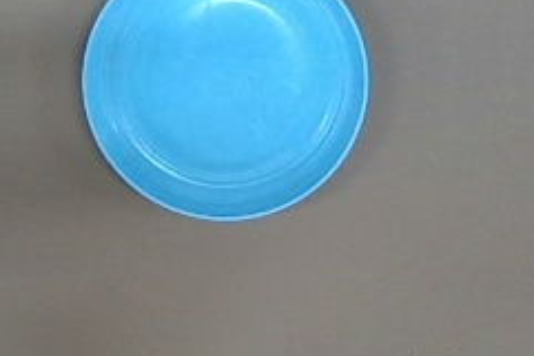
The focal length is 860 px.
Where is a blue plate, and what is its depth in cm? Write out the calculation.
Pixel: (227, 80)
Edge pixels: (80, 82), (368, 82)
Size in pixels = 368 - 80 = 288 px
Actual size ~ 20.0 cm
Depth = focal length * actual size / size in pixels = 860 * 20.0 / 288 = 59.7 cm
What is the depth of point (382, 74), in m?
0.616
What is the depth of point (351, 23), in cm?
58.5
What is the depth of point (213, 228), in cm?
64.1
